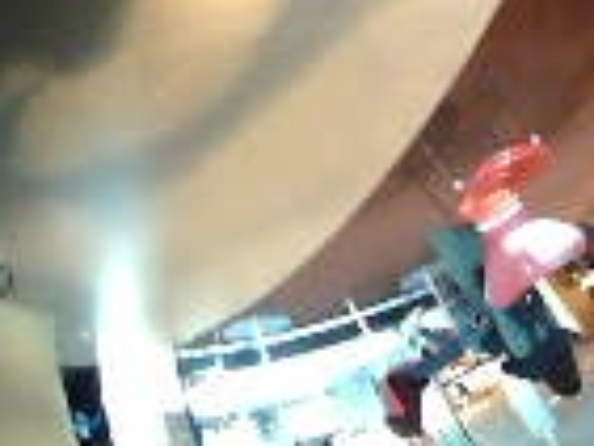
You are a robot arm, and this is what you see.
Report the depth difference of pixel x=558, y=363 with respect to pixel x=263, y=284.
1471 millimeters.
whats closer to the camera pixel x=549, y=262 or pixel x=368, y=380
Pixel x=549, y=262.
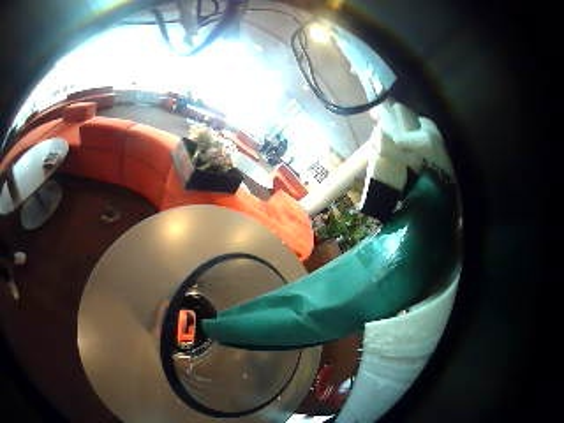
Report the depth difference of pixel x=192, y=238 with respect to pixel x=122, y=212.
-598 millimeters.
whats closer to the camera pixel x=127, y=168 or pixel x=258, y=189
Pixel x=127, y=168.
